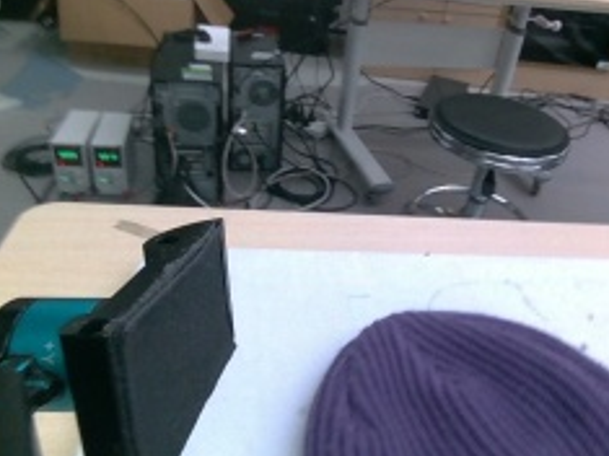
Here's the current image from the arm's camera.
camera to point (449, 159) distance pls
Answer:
Roughly 1.997m.
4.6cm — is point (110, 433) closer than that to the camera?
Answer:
No.
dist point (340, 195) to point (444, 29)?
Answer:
Roughly 0.707m.
